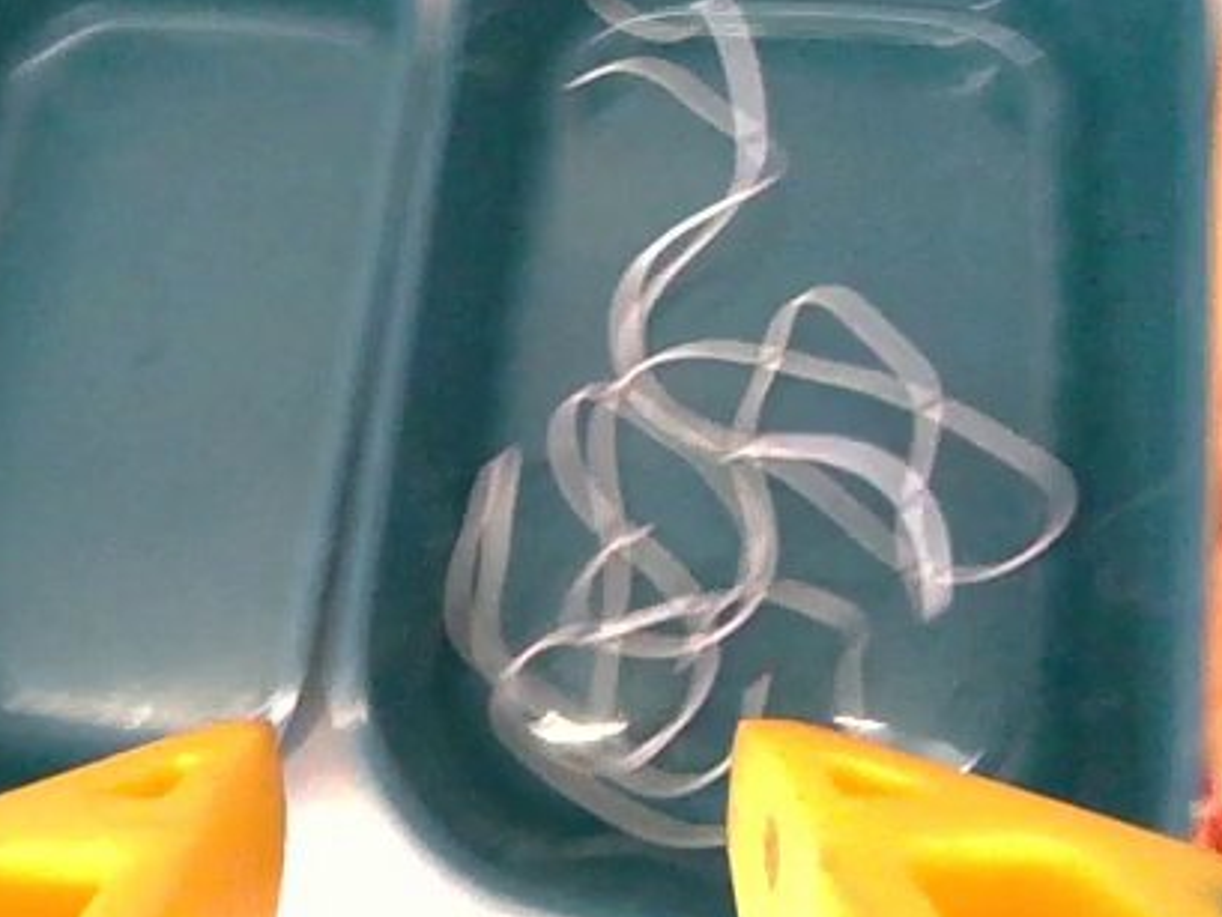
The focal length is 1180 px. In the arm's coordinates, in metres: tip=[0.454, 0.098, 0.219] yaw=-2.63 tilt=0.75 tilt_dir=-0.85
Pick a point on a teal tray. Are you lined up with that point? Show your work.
Teal tray: pixel (1142, 353)
Where the gripper would land if it went straight down: (662, 706)
Offset right in the image: about 0.105 m
Offset up in the image: about 0.071 m
Image right, in the arm's axes = (cos(yaw), sin(yaw)) = (cos(-2.63), sin(-2.63)) = (-0.872, -0.490)
Image up, in the arm's axes = (-sin(yaw), cos(yaw)) = (0.490, -0.872)
Move = offset right * image right + offset up * image up = 0.105 * (-0.872, -0.490) + 0.071 * (0.490, -0.872) = (-0.057, -0.113) m
Goal = tip + move = (0.454, 0.098) + (-0.057, -0.113) = (0.397, -0.015) m
Distance to move = sqrt((-0.057)^2 + (-0.113)^2) = 0.127 m
Lined up (within 0.02 m)? 0.127 >= 0.02, so no
